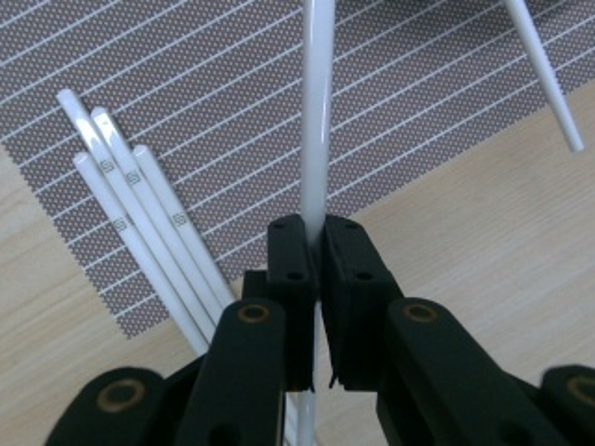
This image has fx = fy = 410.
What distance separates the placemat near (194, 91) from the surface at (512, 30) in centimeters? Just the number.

14.4

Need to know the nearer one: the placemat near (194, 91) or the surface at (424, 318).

surface at (424, 318)

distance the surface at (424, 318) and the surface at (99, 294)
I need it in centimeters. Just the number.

15.2

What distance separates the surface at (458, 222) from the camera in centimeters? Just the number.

19.2

